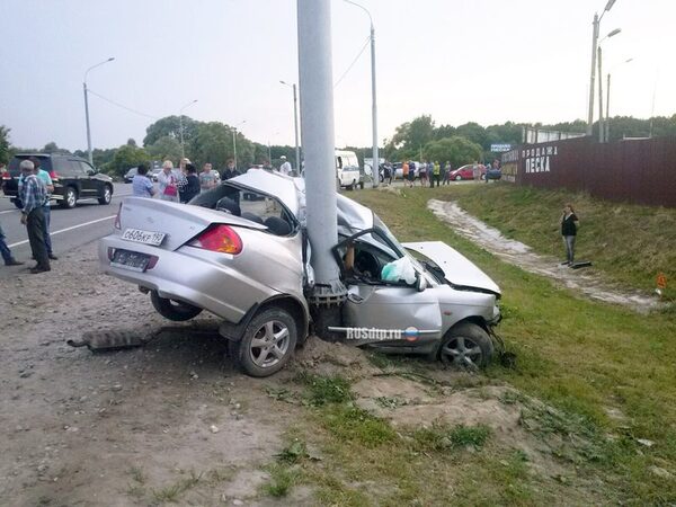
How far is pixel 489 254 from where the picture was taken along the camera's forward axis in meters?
18.4

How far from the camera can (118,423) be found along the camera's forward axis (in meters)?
4.05

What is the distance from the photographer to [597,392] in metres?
6.75

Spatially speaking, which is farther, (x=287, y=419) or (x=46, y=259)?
(x=46, y=259)

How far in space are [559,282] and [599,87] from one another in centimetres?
1782

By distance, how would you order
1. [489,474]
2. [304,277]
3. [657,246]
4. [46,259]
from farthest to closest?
[657,246] → [46,259] → [304,277] → [489,474]

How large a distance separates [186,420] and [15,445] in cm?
101

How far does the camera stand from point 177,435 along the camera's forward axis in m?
3.95

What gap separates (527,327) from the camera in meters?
9.37

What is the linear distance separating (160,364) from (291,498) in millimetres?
2160

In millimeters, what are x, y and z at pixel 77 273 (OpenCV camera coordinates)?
(-3816, 288, 9188)

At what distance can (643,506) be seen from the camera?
402cm

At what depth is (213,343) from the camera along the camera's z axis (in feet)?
18.5

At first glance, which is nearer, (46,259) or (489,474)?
(489,474)

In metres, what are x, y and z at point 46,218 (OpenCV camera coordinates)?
(-4.51, -0.55, 9.73)

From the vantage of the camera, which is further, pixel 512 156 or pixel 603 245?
pixel 512 156

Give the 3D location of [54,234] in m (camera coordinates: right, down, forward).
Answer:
(-6.19, -0.41, 13.73)

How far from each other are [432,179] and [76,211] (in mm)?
26356

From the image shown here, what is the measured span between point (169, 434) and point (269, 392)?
100 cm

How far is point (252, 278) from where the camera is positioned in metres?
4.85

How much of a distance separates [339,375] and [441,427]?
1106 millimetres

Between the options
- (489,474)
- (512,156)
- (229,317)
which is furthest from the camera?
(512,156)

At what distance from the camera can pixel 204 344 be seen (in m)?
5.58
